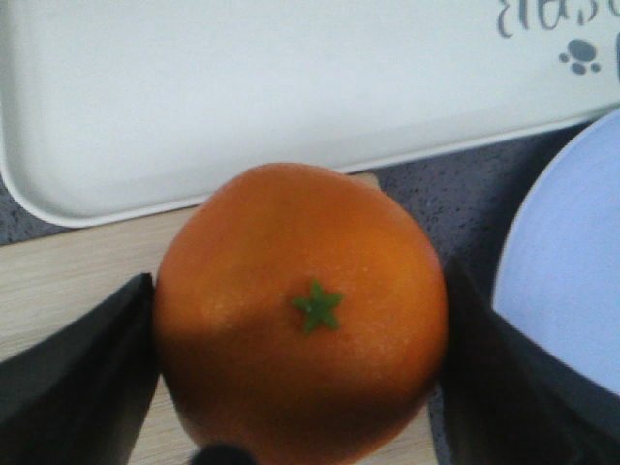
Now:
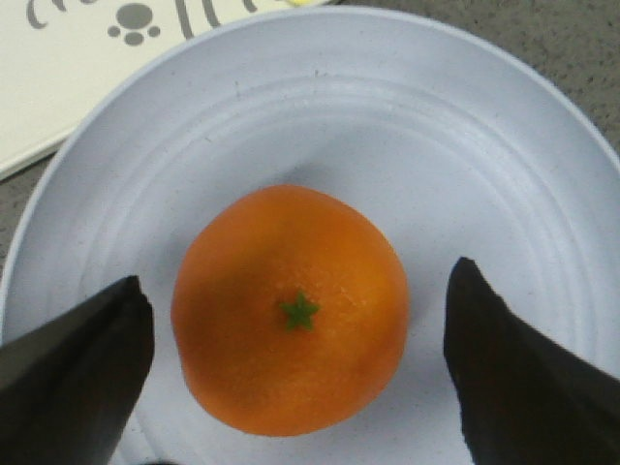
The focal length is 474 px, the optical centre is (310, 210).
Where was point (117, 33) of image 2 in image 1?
[566, 60]
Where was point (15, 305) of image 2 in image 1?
[508, 253]
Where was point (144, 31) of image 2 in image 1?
[588, 65]
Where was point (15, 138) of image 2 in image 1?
[479, 118]
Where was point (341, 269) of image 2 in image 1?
moved
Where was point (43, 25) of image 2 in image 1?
[508, 36]
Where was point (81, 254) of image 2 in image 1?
[537, 229]
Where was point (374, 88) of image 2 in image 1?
out of view
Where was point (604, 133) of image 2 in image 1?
out of view
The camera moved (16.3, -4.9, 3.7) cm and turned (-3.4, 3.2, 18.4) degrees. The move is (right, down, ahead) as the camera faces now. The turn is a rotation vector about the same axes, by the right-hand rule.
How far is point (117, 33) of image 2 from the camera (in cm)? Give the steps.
In image 1: (566, 60)
Lens distortion: small
Without the rotation = (566, 60) rotated by (3.4, -3.2, -18.4) degrees = (475, -37)
Disparity in x = 475 - 117 = 358 px
Pixels from centre = 475 - 310 = 165 px
Depth = (focal length * move right - pixels from centre * move ahead) / disparity = (474 * 16.3 - 165 * 3.7) / 358 = (7726.2 - 610.5) / 358 = 7115.7 / 358 = 19.9 cm
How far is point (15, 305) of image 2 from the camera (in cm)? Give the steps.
In image 1: (508, 253)
Lens distortion: small
Without the rotation = (508, 253) rotated by (3.4, -3.2, -18.4) degrees = (477, 166)
Disparity in x = 477 - 15 = 462 px
Pixels from centre = 477 - 310 = 167 px
Depth = (focal length * move right - pixels from centre * move ahead) / disparity = (474 * 16.3 - 167 * 3.7) / 462 = (7726.2 - 617.9) / 462 = 7108.3 / 462 = 15.4 cm
